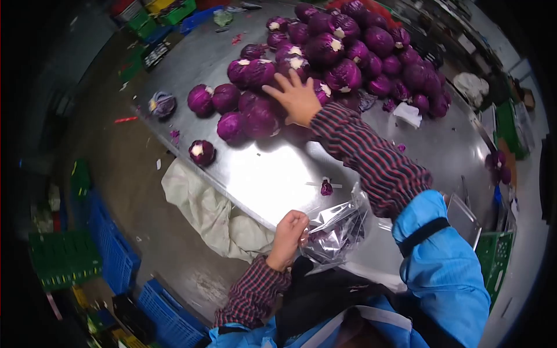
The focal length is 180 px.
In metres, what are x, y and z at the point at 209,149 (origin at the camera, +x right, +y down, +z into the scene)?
(-0.242, -0.098, 0.557)

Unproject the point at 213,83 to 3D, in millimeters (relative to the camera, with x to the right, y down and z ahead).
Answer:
(-305, -422, 668)

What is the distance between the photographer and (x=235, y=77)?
547 millimetres

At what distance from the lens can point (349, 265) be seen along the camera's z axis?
0.48 m

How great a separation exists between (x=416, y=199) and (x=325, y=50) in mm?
408

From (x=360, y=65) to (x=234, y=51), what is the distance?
584mm

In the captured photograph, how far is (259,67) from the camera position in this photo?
0.45 m

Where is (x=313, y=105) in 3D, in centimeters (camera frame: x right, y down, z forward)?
(6.5, -15.4, 35.0)

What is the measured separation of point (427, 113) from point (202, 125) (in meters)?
0.96

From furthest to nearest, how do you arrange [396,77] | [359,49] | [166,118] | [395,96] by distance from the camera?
[166,118]
[395,96]
[396,77]
[359,49]

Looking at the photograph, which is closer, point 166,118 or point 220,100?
point 220,100

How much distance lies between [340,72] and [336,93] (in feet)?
0.25

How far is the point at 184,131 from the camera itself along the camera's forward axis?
635 mm

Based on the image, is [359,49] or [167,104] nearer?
[359,49]

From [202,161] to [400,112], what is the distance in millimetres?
740

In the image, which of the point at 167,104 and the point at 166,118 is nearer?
the point at 167,104

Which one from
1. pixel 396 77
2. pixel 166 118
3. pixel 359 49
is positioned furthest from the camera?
pixel 166 118

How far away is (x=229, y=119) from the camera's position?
0.51m

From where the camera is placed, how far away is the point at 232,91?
0.54 metres

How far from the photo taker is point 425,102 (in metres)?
0.51

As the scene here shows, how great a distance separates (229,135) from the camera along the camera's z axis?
1.724ft

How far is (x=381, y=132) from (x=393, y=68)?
270 mm

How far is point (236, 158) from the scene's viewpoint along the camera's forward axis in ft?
1.96
